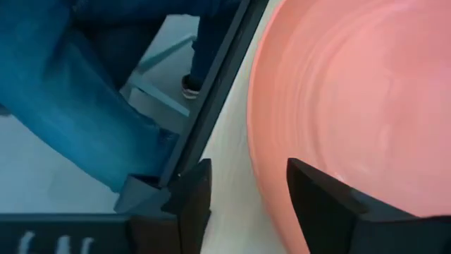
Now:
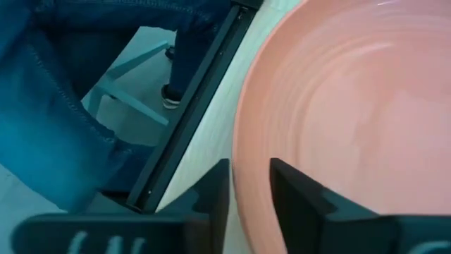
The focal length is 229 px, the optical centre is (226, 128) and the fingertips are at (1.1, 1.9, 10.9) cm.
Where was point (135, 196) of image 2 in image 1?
[166, 179]
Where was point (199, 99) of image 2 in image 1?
[220, 84]
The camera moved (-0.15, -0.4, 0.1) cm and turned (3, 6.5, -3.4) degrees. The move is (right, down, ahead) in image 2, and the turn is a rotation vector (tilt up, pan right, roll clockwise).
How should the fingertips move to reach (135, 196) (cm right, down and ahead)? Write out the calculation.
In image 1: (166, 179)
Lens distortion: small
With the camera's turn undone = (166, 179) rotated by (-3, -6.5, 3.4) degrees = (133, 189)
Shift in y = 189 − 196 = -7 px, too small to triangulate
Depth ≈ 14.9 cm
Right of the camera = (x − centre x) × depth / focal length = (135 − 226) × 14.9 / 229 = -5.9 cm
Down from the camera = (y − centre y) × depth / focal length = (196 − 128) × 14.9 / 229 = 4.4 cm
From the fingertips = (right, down, depth) − fingertips = (-5.9, 4.4, 14.9) − (1.1, 1.9, 10.9) = (-7.0, 2.5, 4.0) cm
Between the fingers? no
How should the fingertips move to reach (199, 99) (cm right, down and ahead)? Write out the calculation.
In image 1: (220, 84)
Lens distortion: small
With the camera's turn undone = (220, 84) rotated by (-3, -6.5, 3.4) degrees = (196, 95)
Shift in y = 95 − 99 = -4 px, too small to triangulate
Depth ≈ 17.0 cm
Right of the camera = (x − centre x) × depth / focal length = (199 − 226) × 17.0 / 229 = -2.0 cm
Down from the camera = (y − centre y) × depth / focal length = (99 − 128) × 17.0 / 229 = -2.2 cm
From the fingertips = (right, down, depth) − fingertips = (-2.0, -2.2, 17.0) − (1.1, 1.9, 10.9) = (-3.1, -4.1, 6.1) cm
Between the fingers? no
